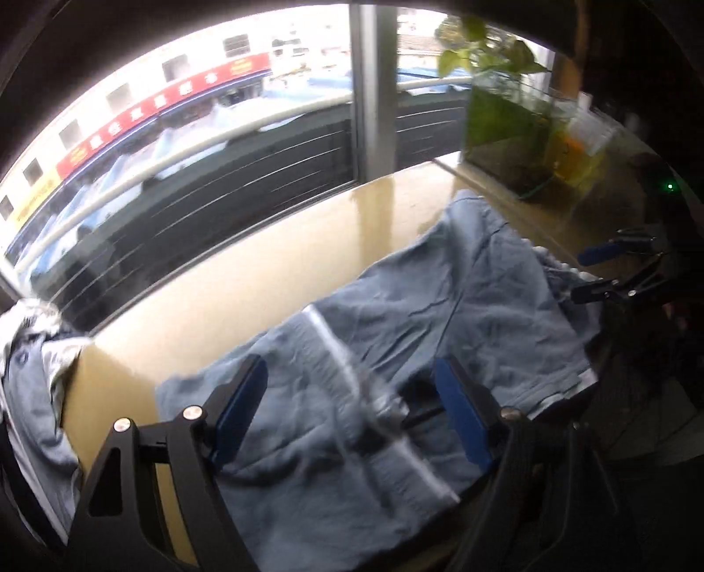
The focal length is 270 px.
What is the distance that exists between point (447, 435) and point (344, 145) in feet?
2.131

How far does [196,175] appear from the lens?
1.490 feet

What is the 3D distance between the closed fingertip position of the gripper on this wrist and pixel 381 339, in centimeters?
10.0

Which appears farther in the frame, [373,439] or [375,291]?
[375,291]

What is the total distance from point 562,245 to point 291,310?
0.386m

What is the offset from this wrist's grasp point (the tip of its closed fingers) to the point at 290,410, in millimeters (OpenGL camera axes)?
(-49, -61, -62)

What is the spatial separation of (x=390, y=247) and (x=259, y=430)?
23.6 centimetres

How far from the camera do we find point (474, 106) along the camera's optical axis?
32.5cm

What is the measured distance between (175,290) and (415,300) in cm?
29.0

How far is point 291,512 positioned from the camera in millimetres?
155

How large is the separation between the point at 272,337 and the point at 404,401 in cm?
12.4

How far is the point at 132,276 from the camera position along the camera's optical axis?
0.476m

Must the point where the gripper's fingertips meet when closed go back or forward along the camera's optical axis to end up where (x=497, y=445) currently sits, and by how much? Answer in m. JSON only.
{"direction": "back", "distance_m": 0.067}

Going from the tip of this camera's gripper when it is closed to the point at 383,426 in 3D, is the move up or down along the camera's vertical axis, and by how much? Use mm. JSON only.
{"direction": "down", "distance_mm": 68}

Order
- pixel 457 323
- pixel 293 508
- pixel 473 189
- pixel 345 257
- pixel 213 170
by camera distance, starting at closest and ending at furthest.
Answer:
1. pixel 293 508
2. pixel 457 323
3. pixel 345 257
4. pixel 473 189
5. pixel 213 170

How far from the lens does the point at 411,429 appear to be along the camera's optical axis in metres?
0.192

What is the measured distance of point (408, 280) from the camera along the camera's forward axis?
0.277m

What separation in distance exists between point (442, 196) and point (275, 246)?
248mm

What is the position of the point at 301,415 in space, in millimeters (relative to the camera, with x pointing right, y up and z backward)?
(-40, -98, -190)

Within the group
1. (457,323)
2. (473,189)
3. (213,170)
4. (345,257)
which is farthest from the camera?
(213,170)

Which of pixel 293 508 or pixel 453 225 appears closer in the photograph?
pixel 293 508

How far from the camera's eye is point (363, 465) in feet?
0.586

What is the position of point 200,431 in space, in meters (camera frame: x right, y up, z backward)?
(-0.048, -0.045, -0.065)

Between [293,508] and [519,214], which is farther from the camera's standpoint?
[519,214]

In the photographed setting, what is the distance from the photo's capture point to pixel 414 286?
27.3 centimetres

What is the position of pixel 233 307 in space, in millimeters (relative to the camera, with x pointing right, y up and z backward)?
(-130, -21, -271)

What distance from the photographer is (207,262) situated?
0.314m
